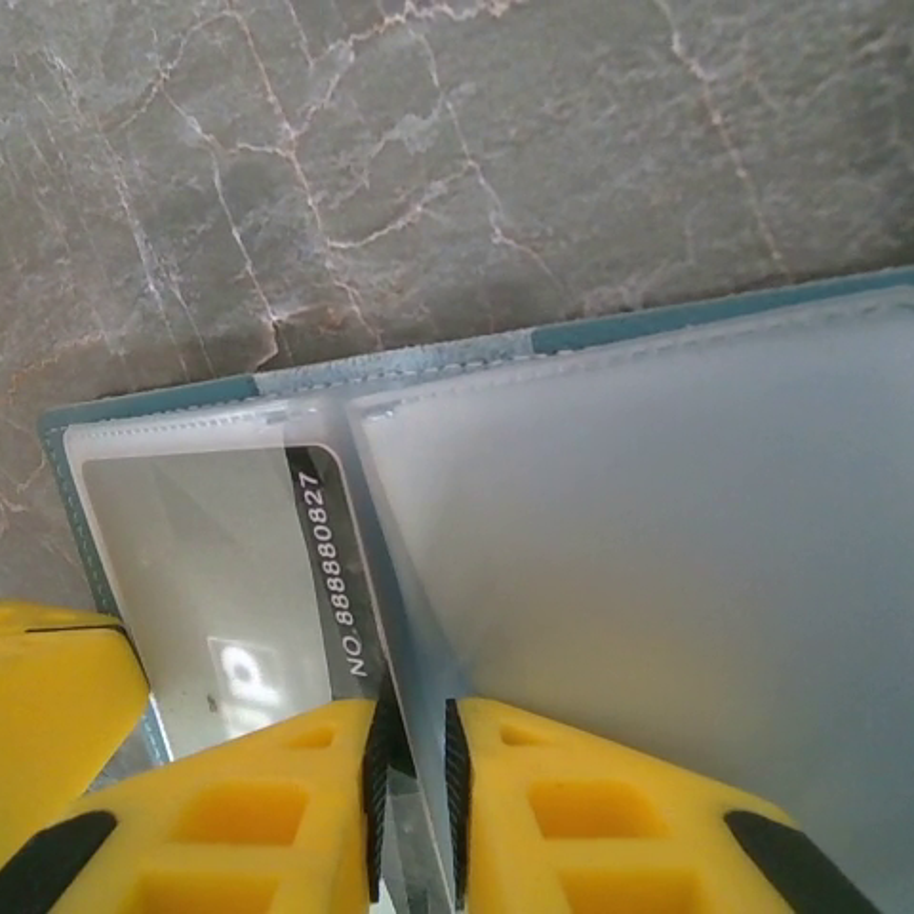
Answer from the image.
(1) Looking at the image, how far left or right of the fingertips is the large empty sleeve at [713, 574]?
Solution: Right by 2.7 centimeters.
